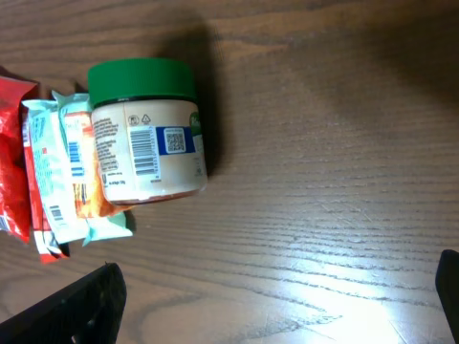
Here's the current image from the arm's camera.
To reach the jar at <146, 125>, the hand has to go left.
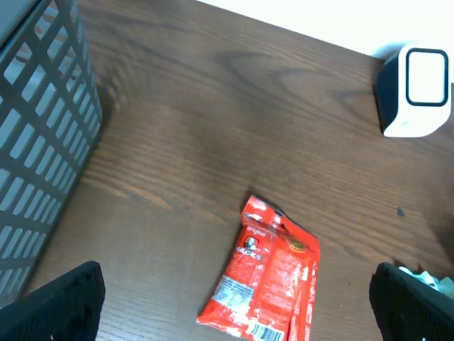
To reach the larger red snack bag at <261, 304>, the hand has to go right.
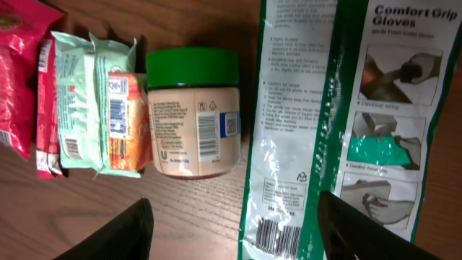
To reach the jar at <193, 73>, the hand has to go left.
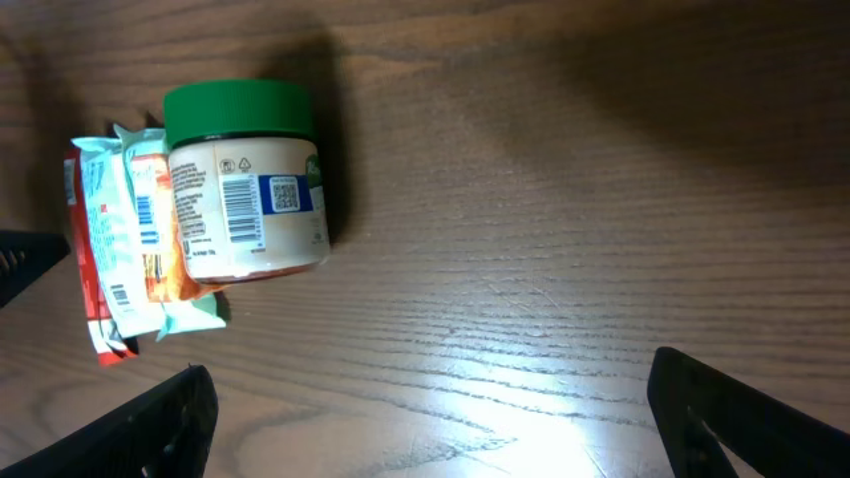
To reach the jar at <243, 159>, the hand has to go left.
